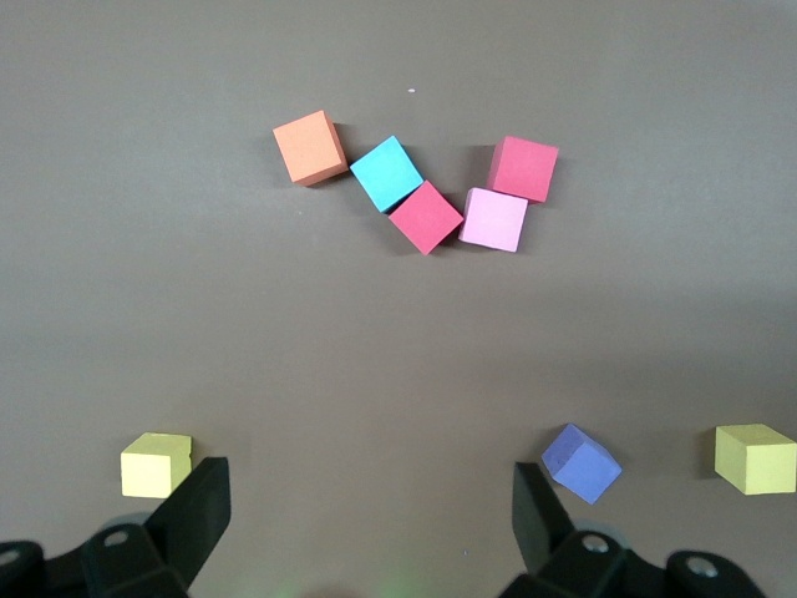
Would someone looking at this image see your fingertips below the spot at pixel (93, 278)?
yes
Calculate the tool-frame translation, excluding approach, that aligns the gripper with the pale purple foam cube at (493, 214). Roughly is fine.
right by 11 cm / up by 13 cm
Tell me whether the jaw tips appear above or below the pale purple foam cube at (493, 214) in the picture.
below
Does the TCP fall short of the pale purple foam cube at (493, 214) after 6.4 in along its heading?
yes
